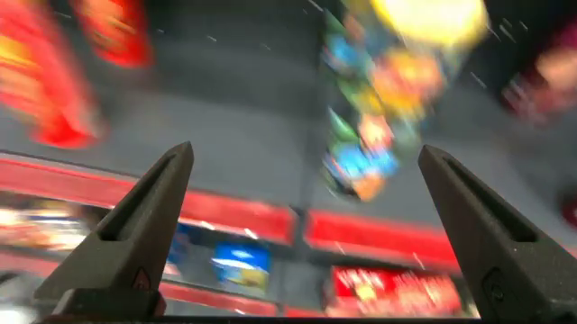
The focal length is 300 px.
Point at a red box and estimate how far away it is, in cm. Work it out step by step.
Position in the image: (367, 292)
Edges: (325, 291), (456, 291)
Apparent size = 456 - 325 = 131 px
True size ~ 24.6 cm
Distance from the camera = focal length * true size / apparent size = 300 * 24.6 / 131 = 56.3 cm
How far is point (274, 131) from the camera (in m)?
0.376
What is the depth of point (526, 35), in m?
0.417
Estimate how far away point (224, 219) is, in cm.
32.2
